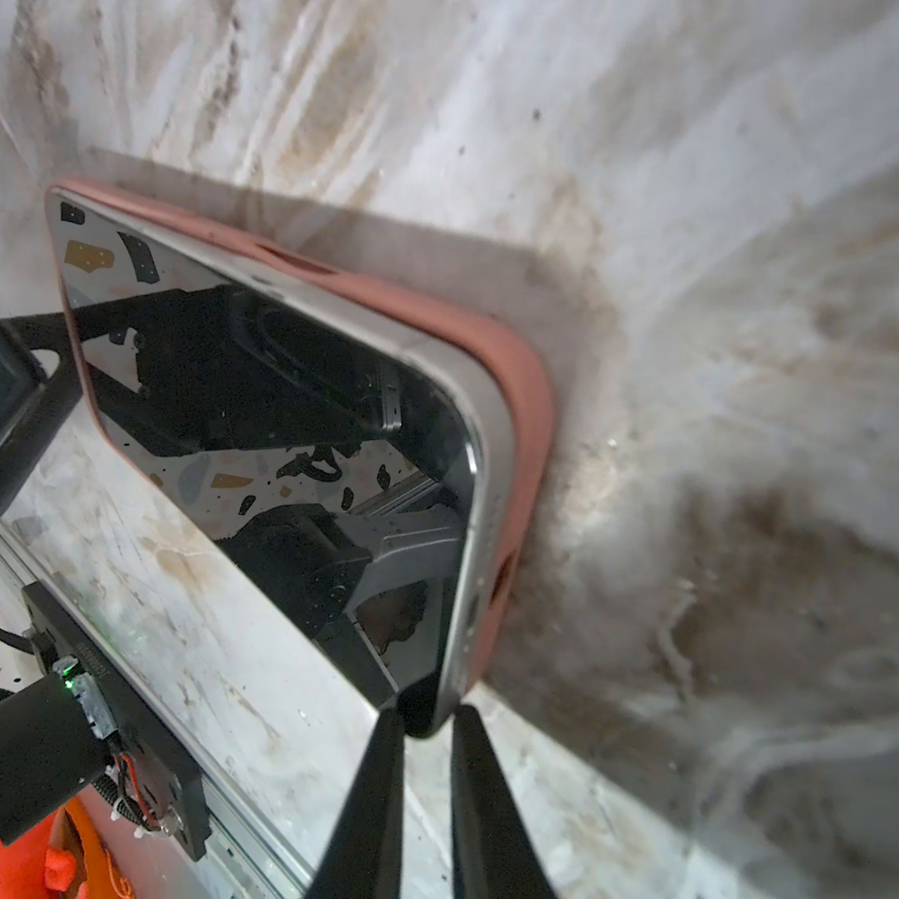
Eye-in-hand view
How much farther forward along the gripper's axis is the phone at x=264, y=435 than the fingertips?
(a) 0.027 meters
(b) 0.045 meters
(a)
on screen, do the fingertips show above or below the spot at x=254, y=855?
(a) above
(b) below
(a)
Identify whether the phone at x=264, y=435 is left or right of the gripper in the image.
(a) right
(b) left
(b)
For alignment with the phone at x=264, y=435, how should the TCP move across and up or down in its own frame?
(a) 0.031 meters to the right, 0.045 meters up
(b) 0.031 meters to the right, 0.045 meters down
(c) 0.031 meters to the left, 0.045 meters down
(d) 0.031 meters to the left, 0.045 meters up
(d)
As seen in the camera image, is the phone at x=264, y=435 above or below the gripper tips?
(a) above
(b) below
(a)
